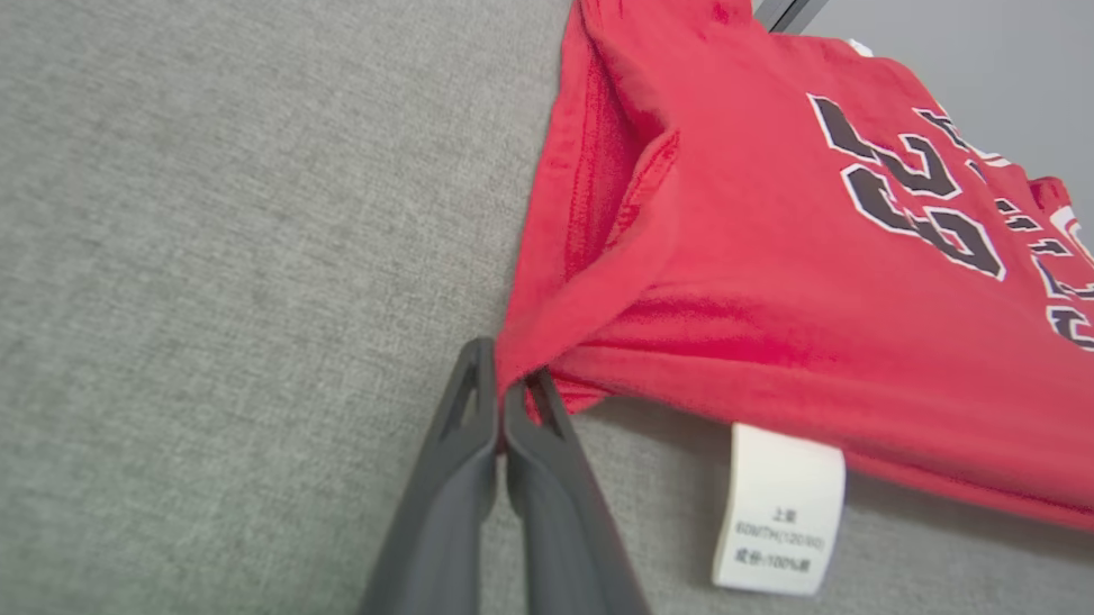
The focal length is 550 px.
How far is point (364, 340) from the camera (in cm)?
11.2
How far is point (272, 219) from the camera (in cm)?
11.9
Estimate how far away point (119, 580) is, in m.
0.08
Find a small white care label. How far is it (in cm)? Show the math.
Pixel: (779, 508)
Edges: (769, 592), (791, 438)
Size in the image = sqrt((791 - 769)**2 + (592 - 438)**2) = 156 px
Actual size ~ 3.2 cm
Distance = focal length * actual size / size in the image = 550 * 3.2 / 156 = 11.3 cm
